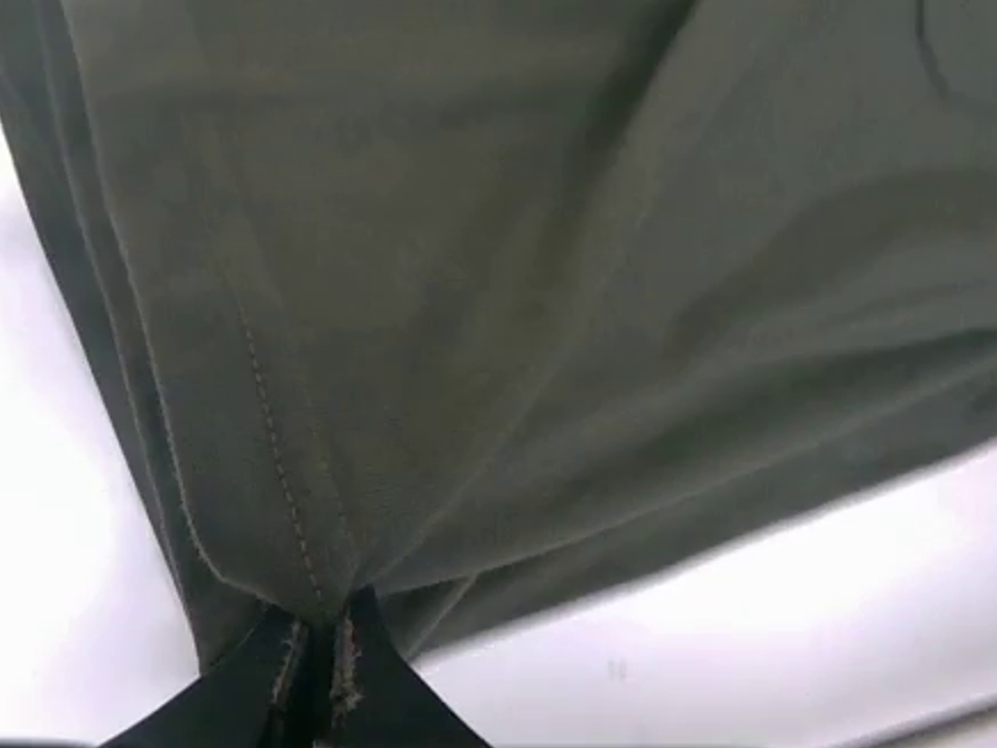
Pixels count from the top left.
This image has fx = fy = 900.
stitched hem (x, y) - 286,451
